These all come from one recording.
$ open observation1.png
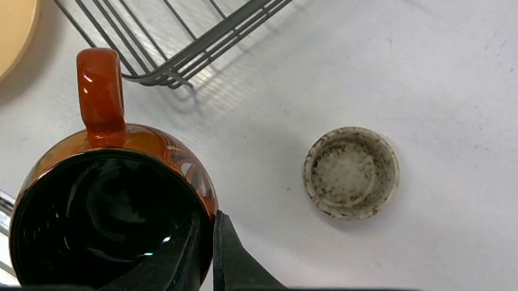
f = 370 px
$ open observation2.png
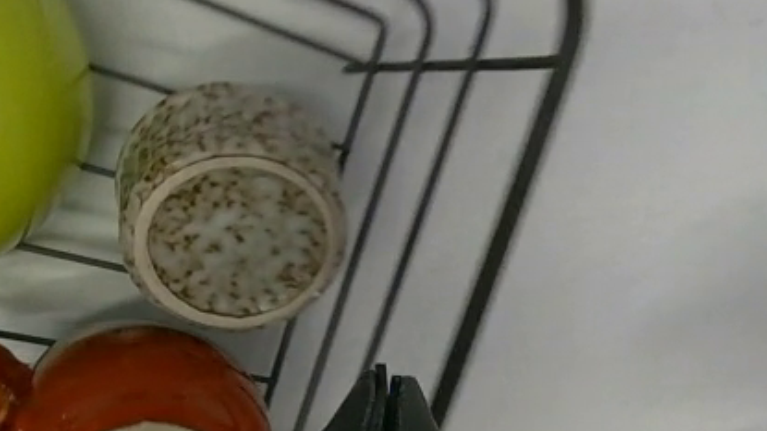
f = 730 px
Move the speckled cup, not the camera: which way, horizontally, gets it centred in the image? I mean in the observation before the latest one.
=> Left
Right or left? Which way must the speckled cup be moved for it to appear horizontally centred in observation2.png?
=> Right
